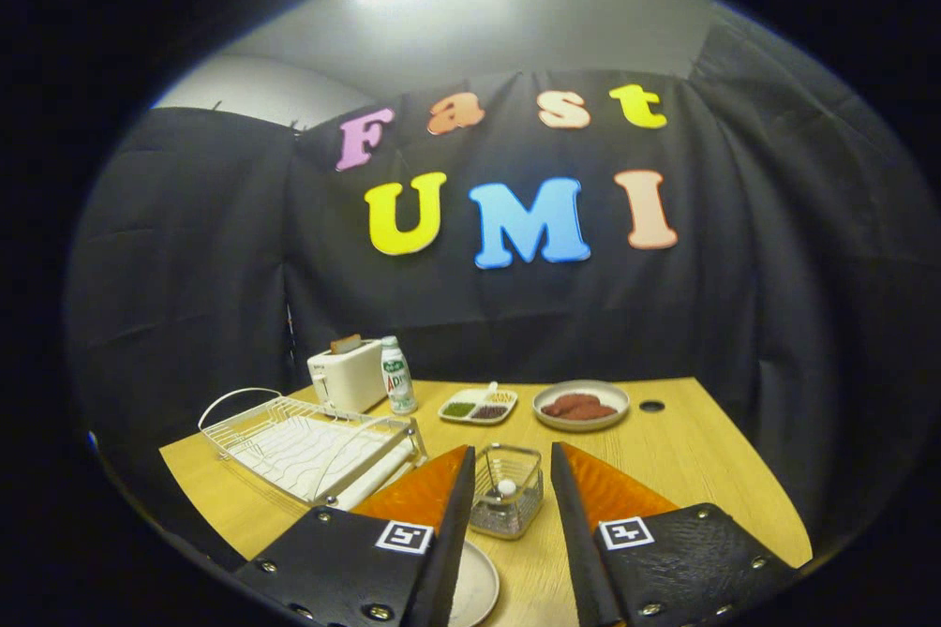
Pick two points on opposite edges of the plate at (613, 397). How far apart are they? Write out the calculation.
Actual size: about 19.5 cm
Edge pixels: (532, 405), (628, 405)
Size in pixels = 628 - 532 = 96 px
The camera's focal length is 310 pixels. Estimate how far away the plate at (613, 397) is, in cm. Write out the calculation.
Depth = focal length * actual size / size in pixels = 310 * 19.5 / 96 = 63.0 cm
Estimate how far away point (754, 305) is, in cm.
69.7
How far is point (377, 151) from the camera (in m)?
0.833
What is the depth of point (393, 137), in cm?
81.9
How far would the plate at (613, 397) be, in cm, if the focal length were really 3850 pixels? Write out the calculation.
Depth = focal length * actual size / size in pixels = 3850 * 19.5 / 96 = 782.0 cm
